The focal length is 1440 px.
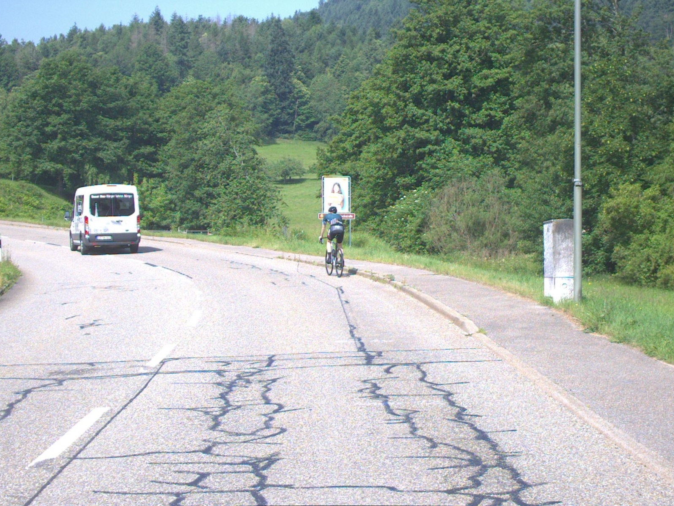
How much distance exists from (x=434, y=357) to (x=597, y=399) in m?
4.09

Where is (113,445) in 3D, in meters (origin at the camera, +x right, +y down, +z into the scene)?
(-1.53, 1.30, 9.85)

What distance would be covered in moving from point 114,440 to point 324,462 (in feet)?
5.99

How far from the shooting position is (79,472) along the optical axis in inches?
343

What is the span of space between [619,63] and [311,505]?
67559 millimetres

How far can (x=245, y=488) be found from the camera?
8116mm

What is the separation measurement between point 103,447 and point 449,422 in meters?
2.56

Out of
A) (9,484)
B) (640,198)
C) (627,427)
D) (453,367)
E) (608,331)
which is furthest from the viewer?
(640,198)

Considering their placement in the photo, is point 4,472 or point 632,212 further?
point 632,212

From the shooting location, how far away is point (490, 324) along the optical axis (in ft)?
60.1

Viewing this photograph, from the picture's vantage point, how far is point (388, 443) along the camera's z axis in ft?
31.4

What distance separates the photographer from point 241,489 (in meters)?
8.09

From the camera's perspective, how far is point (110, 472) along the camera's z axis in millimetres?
8690

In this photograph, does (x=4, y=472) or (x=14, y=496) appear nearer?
(x=14, y=496)

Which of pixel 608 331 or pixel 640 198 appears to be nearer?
pixel 608 331

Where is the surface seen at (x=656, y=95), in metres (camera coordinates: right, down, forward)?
(16.44, -8.02, 74.32)

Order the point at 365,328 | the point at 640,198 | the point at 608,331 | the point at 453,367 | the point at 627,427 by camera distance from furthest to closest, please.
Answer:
the point at 640,198
the point at 365,328
the point at 608,331
the point at 453,367
the point at 627,427

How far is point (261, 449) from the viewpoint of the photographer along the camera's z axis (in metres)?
9.54

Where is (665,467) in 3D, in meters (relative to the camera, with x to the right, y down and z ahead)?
(1.90, 1.23, 8.36)

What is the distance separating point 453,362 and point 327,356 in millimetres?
1631

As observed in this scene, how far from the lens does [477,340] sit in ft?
55.8

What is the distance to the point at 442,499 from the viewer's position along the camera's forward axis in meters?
7.63

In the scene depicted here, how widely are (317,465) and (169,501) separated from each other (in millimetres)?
1308
